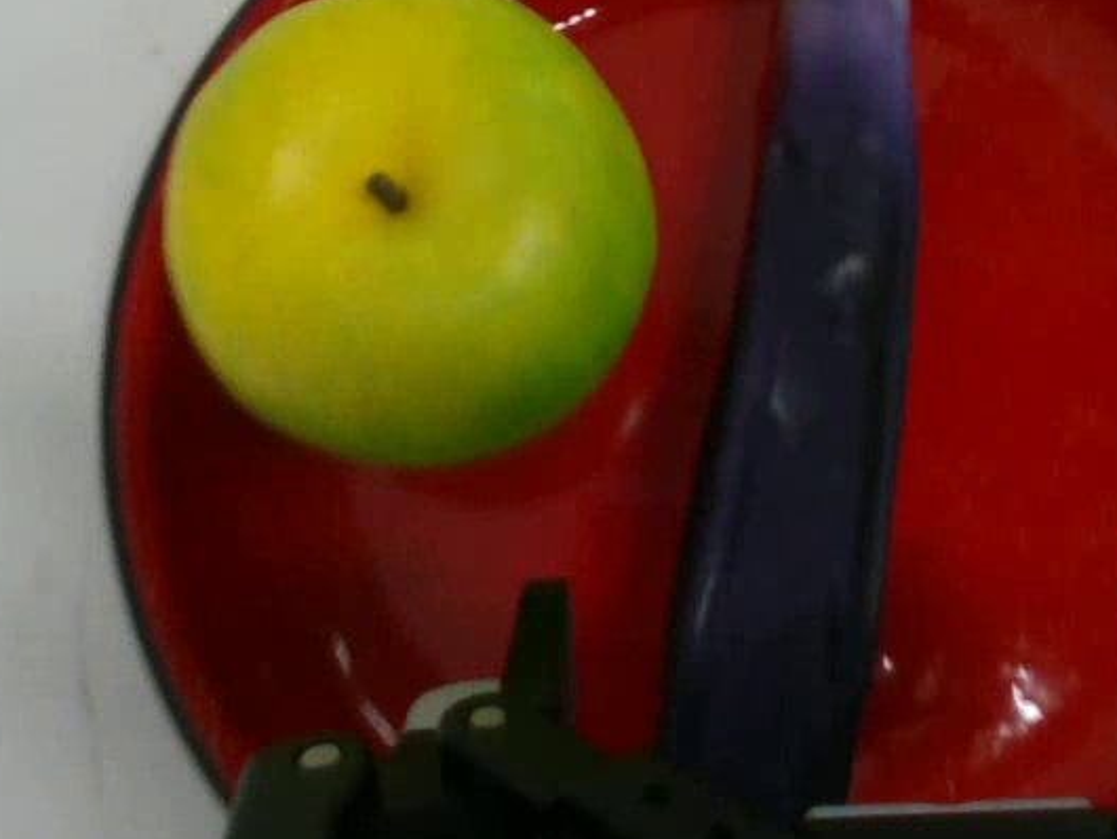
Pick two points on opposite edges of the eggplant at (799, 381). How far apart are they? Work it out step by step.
Real size ≈ 2.7 cm
Edges: (729, 373), (902, 394)
Size in pixels = √((902 - 729)² + (394 - 373)²) = 174 px
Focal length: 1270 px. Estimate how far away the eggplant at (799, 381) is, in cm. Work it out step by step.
Distance = focal length · real size / size in pixels = 1270 · 2.7 / 174 = 19.7 cm
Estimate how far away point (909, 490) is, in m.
0.236
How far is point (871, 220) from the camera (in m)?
0.206
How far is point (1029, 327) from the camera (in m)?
0.241
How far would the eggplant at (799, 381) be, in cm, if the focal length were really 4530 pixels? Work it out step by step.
Distance = focal length · real size / size in pixels = 4530 · 2.7 / 174 = 70.3 cm
